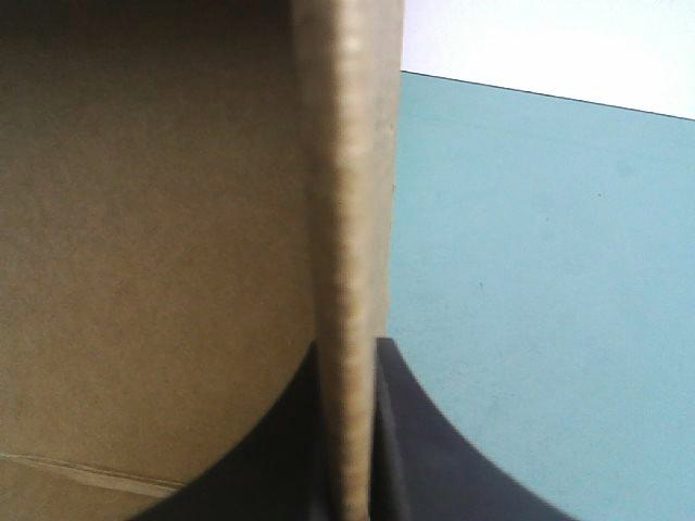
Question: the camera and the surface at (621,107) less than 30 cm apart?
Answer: no

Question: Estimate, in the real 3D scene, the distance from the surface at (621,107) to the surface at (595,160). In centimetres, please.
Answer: approximately 7.2 cm

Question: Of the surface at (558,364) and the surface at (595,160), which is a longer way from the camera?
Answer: the surface at (595,160)

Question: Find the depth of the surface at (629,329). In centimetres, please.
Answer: approximately 42.7 cm

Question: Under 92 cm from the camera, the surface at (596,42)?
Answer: yes

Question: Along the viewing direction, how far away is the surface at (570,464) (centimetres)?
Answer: approximately 38.3 cm

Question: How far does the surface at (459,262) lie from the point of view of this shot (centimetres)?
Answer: approximately 46.0 cm

